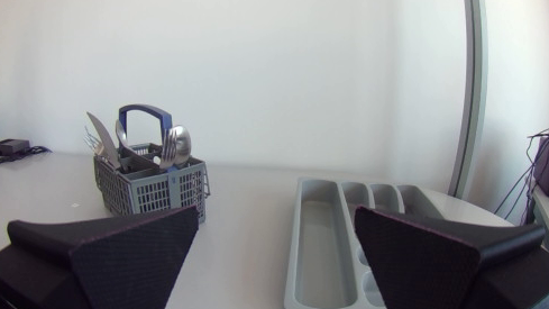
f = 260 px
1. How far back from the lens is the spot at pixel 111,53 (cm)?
Approx. 72.0 centimetres
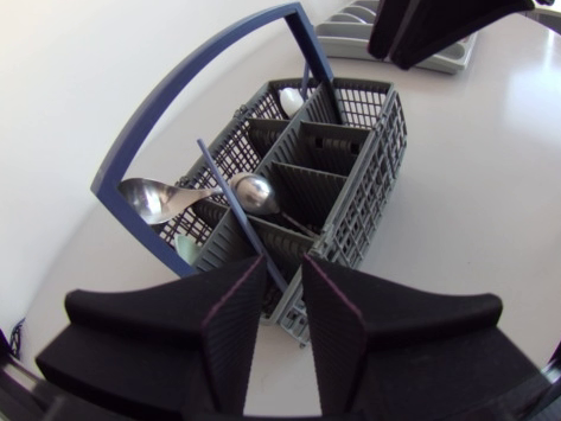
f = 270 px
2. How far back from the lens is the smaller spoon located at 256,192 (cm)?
Approx. 19.5 centimetres
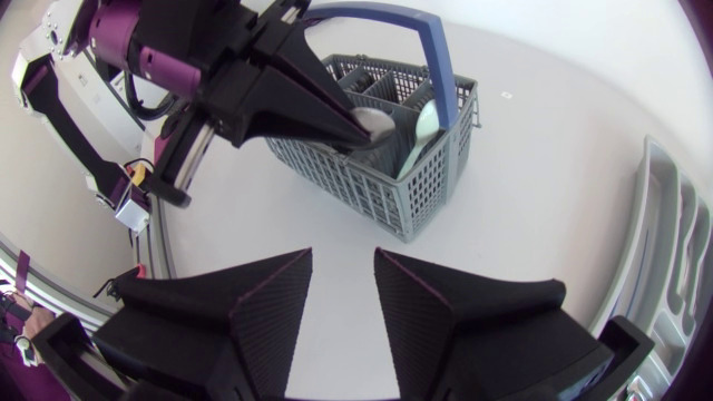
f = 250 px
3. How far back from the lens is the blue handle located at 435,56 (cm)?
Approx. 14.1 centimetres
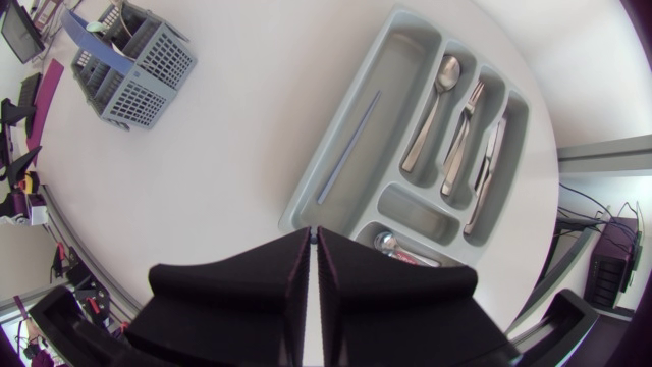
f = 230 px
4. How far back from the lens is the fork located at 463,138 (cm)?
Approx. 29.9 centimetres
